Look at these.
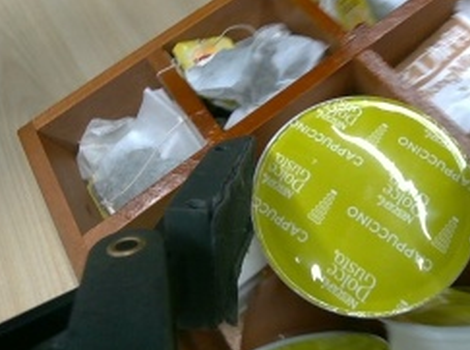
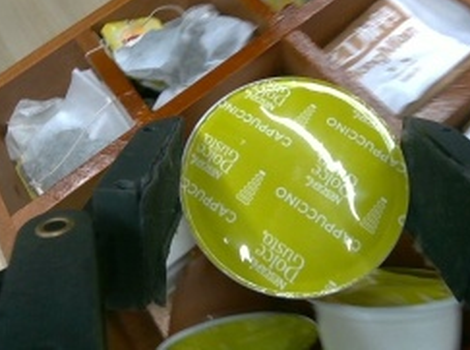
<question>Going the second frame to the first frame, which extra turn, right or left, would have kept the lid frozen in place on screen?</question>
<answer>right</answer>
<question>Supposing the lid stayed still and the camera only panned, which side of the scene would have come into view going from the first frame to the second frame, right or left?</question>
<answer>right</answer>
